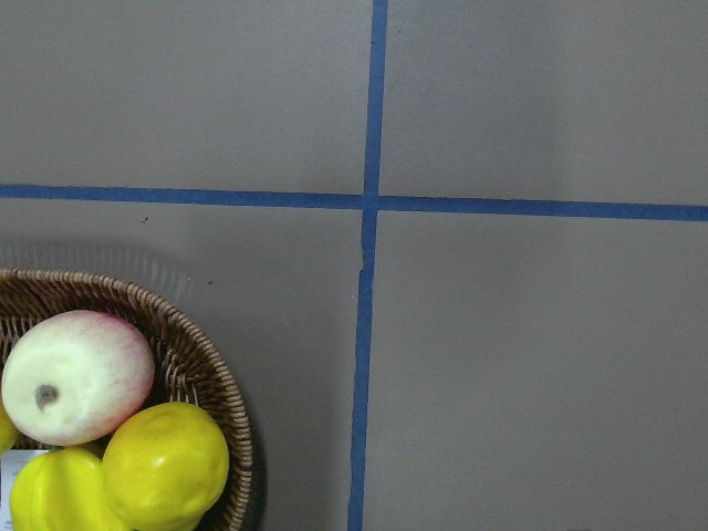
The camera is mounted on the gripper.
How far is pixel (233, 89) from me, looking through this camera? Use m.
0.357 meters
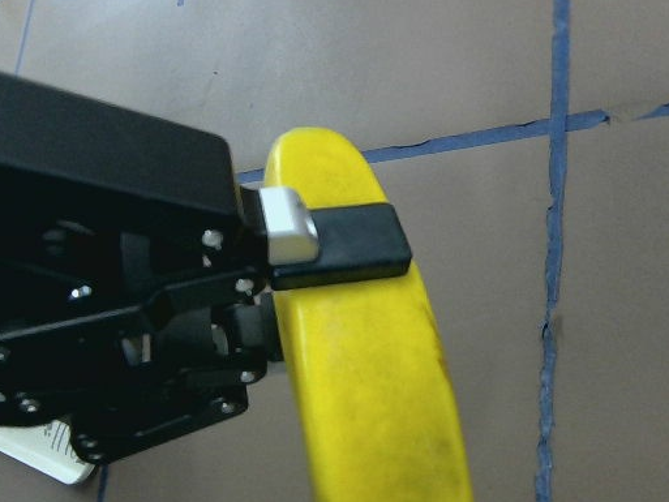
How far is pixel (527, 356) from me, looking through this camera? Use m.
0.327 meters
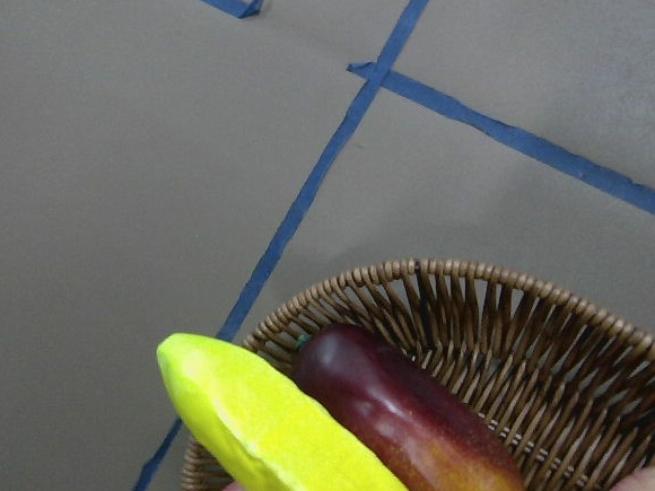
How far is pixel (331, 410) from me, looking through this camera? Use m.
0.205 meters
